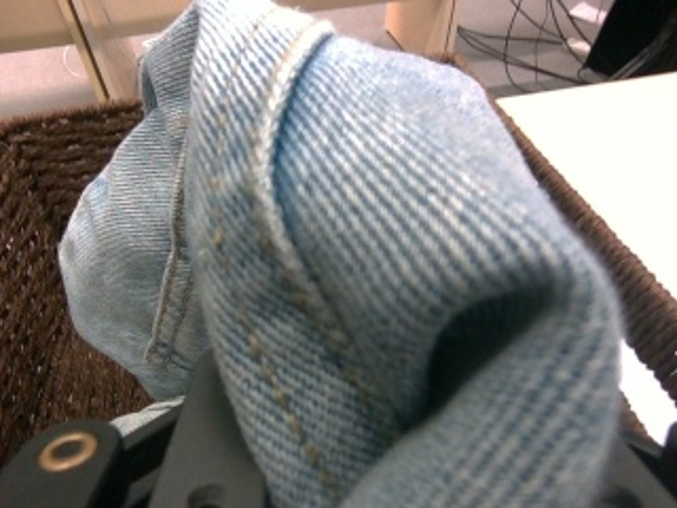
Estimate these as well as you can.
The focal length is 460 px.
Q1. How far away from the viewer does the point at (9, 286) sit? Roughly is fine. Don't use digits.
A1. Nine inches

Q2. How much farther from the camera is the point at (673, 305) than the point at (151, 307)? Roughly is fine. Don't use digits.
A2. Two inches

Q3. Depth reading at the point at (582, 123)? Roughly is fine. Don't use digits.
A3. Nineteen inches

